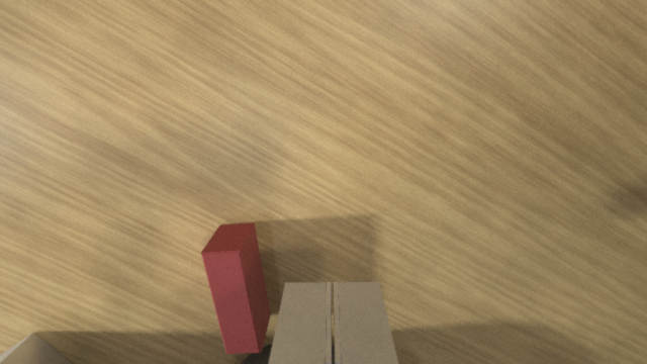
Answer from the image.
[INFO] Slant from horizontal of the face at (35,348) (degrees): 90
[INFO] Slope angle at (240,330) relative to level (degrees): 0
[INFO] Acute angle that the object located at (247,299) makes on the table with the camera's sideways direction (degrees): 85
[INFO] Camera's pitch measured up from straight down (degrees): 21
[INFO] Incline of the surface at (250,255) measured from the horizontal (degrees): 90
